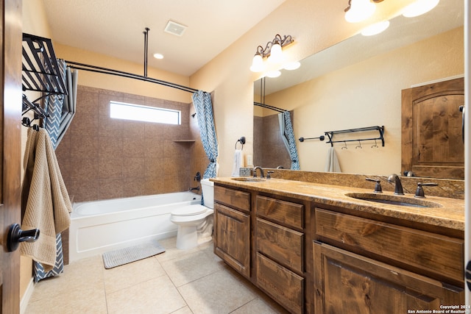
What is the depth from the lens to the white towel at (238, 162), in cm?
243.0
